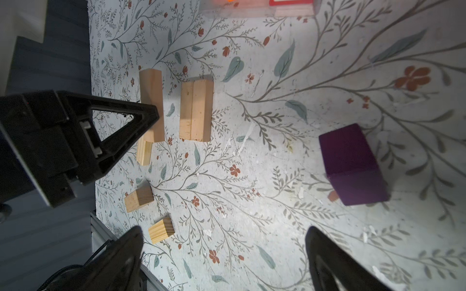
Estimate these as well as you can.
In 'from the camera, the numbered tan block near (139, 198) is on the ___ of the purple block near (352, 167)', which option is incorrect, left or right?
right
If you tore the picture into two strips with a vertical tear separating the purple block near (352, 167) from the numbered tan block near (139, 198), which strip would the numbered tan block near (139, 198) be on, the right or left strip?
left
